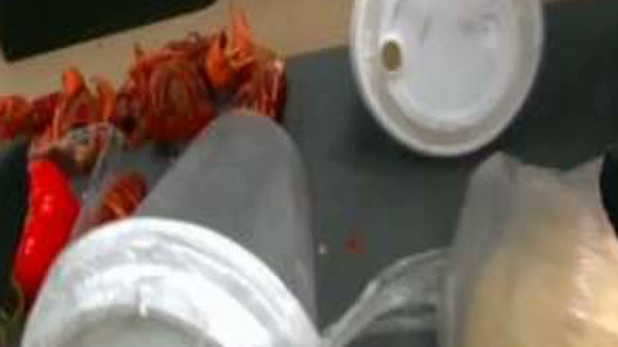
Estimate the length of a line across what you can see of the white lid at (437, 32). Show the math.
Real size ≈ 9.4 cm
Edge pixels: (350, 32), (541, 32)
Size in pixels = 541 - 350 = 191 px
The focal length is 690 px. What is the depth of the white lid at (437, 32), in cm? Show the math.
Distance from the camera = focal length * real size / size in pixels = 690 * 9.4 / 191 = 34.0 cm
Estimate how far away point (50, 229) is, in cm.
34.0
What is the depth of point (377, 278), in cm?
29.4
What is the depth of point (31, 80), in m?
0.636
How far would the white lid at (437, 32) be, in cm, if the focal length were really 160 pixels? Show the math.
Distance from the camera = focal length * real size / size in pixels = 160 * 9.4 / 191 = 7.9 cm
